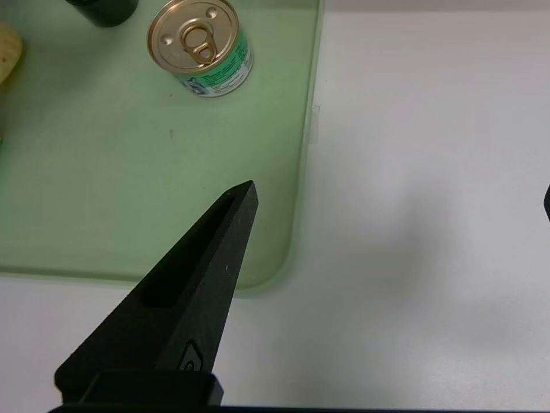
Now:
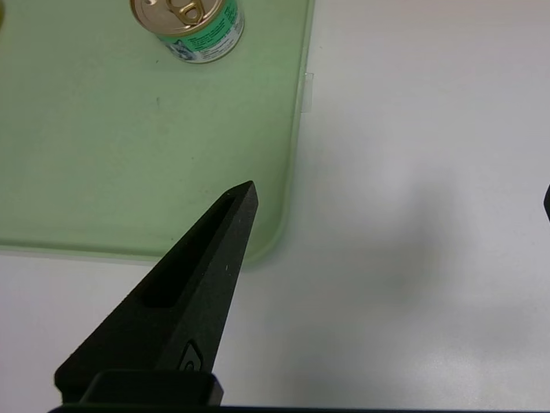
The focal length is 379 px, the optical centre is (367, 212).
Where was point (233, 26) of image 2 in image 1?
[243, 63]
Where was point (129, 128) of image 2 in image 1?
[145, 160]
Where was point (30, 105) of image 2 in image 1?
[51, 139]
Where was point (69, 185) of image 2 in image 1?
[87, 216]
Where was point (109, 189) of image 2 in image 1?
[125, 219]
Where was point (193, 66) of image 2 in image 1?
[205, 100]
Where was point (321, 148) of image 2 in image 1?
[327, 178]
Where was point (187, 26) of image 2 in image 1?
[201, 65]
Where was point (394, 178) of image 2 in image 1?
[398, 205]
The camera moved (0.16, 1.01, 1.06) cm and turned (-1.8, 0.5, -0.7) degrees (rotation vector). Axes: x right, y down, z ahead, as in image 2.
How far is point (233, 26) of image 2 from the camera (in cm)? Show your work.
Same point in image 1: (243, 63)
Lens distortion: small
Without the rotation = (243, 63) rotated by (1.8, -0.5, 0.7) degrees = (240, 47)
Parallax in y = 47 − 26 = 21 px
Pixels from centre = 47 − 212 = -165 px
Depth = (focal length × move down − pixels from centre × move ahead) ÷ parallax = (379 × 1.01 − (-165) × 1.06) ÷ 21 = (382.79 − (-174.9)) ÷ 21 = 557.69 ÷ 21 = 26.6 cm
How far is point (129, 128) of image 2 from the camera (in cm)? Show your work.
Same point in image 1: (145, 160)
Lens distortion: small
Without the rotation = (145, 160) rotated by (1.8, -0.5, 0.7) degrees = (140, 145)
Parallax in y = 145 − 128 = 17 px
Pixels from centre = 145 − 212 = -67 px
Depth = (focal length × move down − pixels from centre × move ahead) ÷ parallax = (379 × 1.01 − (-67) × 1.06) ÷ 17 = (382.79 − (-71.02)) ÷ 17 = 453.81 ÷ 17 = 26.7 cm
